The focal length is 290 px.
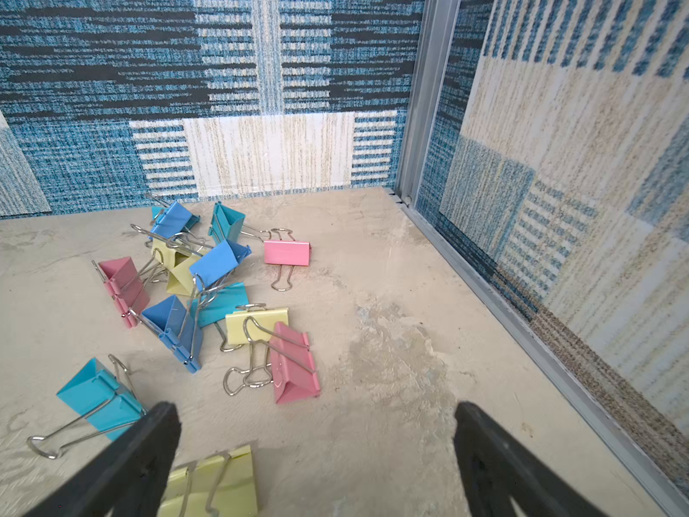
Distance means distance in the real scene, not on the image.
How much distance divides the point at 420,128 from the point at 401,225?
16.6cm

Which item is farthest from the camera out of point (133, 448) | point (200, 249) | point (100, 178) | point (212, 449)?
point (100, 178)

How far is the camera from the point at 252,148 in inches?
17.46

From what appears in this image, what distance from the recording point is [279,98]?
418 mm

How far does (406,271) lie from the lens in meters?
0.338

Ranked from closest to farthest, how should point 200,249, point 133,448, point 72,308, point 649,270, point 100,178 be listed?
point 133,448 < point 649,270 < point 72,308 < point 200,249 < point 100,178

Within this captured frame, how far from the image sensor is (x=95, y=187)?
0.400 metres

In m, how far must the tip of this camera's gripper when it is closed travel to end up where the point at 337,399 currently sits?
0.131

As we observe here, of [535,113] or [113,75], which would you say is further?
[113,75]

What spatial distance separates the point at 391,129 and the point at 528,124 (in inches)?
8.83

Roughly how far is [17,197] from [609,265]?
700 millimetres

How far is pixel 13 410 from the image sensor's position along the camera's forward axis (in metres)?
0.186

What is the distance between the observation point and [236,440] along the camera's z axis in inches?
7.42

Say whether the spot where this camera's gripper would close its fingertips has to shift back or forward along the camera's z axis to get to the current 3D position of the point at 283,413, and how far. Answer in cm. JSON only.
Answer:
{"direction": "forward", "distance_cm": 11.0}

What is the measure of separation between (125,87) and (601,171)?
1.711 feet

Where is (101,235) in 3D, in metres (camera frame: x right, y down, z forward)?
(-0.316, -0.029, 0.348)

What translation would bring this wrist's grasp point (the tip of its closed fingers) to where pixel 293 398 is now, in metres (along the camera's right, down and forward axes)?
(-0.029, 0.046, 0.116)

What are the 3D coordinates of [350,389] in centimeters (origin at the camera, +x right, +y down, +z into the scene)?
(0.4, 9.3, 22.5)

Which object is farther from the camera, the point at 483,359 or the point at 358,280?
the point at 358,280

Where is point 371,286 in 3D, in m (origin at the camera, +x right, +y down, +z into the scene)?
(0.027, 0.027, 0.314)

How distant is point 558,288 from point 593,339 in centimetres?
4.7

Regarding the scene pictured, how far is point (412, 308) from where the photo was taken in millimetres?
295

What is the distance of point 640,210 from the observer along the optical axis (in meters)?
0.232

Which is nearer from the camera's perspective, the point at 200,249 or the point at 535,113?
the point at 535,113

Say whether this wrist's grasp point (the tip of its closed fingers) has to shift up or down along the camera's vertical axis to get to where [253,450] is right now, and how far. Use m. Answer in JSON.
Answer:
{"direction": "down", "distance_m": 0.067}

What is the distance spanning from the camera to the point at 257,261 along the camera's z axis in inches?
12.96

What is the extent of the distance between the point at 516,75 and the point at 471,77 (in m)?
0.070
